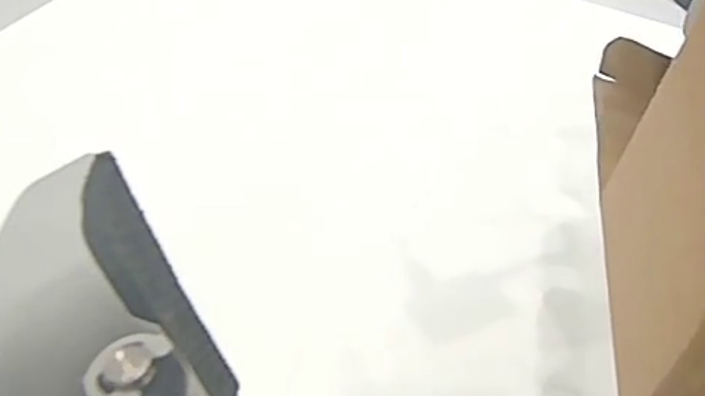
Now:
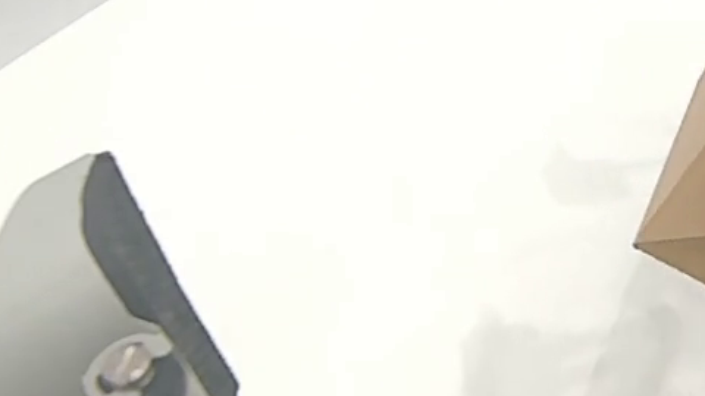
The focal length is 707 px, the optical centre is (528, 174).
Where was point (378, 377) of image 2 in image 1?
out of view
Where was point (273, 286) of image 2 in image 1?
out of view
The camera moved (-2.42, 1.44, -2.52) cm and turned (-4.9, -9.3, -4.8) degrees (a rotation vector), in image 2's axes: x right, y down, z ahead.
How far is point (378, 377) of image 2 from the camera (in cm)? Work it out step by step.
Same point in image 1: out of view, so can't triangulate
Estimated depth ≈ 28.7 cm
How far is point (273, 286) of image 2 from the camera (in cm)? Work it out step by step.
Same point in image 1: out of view, so can't triangulate
Estimated depth ≈ 30.8 cm
